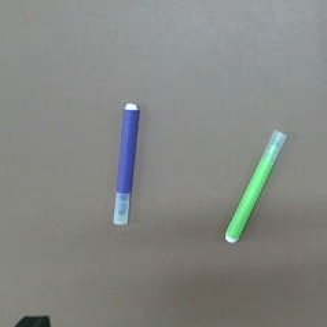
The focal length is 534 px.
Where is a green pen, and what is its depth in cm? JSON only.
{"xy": [256, 188], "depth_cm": 57.5}
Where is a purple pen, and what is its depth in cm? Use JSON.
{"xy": [127, 165], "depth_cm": 57.7}
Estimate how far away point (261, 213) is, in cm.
58.5
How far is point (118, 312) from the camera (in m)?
0.60
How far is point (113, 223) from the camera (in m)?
0.59
